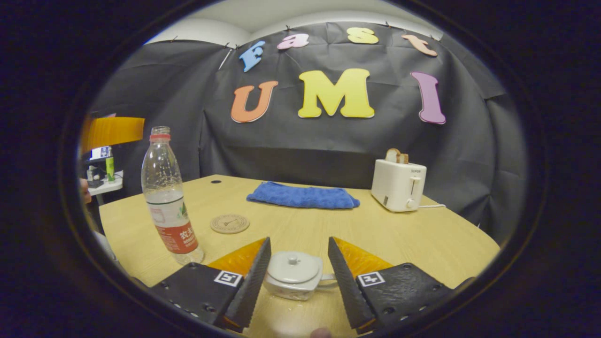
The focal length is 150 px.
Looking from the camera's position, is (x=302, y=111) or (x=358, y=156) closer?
(x=358, y=156)

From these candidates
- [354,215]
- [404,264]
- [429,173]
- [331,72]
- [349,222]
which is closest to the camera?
[404,264]

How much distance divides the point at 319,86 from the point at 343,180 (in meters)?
0.523

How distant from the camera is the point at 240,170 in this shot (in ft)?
2.638

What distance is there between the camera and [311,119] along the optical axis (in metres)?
0.647

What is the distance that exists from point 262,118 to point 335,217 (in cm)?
66.0

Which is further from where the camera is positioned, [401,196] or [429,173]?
[429,173]

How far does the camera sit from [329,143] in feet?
2.060

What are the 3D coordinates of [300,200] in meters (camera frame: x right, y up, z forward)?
(-0.003, -0.094, 0.439)

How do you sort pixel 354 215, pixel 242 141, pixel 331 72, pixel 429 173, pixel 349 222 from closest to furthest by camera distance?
pixel 349 222
pixel 354 215
pixel 429 173
pixel 331 72
pixel 242 141

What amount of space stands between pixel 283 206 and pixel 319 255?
0.236 meters

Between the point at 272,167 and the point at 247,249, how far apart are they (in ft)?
2.117

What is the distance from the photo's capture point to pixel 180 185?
0.149m

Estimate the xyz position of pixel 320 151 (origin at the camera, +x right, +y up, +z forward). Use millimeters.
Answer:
(84, 104, 643)

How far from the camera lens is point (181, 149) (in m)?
0.768

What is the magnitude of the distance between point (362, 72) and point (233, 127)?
787 millimetres

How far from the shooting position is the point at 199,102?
0.799 meters

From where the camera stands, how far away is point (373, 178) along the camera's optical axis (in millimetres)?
591

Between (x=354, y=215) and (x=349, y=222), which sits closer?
(x=349, y=222)

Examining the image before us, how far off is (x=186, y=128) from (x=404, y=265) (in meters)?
1.208

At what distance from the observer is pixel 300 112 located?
2.174ft

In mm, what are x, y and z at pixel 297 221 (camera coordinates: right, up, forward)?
(-11, -133, 341)

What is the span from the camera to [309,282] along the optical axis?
98 mm
